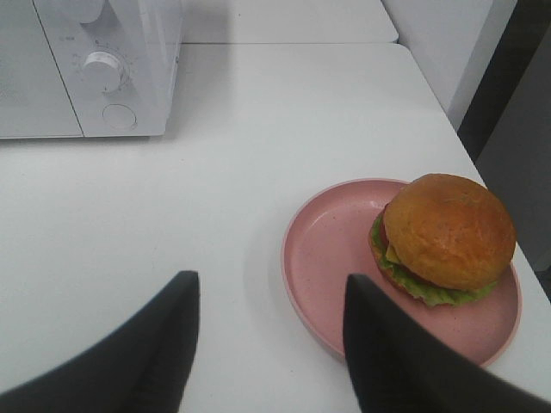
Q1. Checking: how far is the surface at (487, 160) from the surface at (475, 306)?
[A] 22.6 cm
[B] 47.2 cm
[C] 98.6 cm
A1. C

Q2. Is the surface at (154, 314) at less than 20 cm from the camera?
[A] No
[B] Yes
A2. B

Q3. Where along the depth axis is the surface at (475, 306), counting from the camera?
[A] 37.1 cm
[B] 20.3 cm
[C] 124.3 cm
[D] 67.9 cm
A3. A

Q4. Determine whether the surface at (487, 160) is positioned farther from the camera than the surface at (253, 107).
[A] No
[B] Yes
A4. B

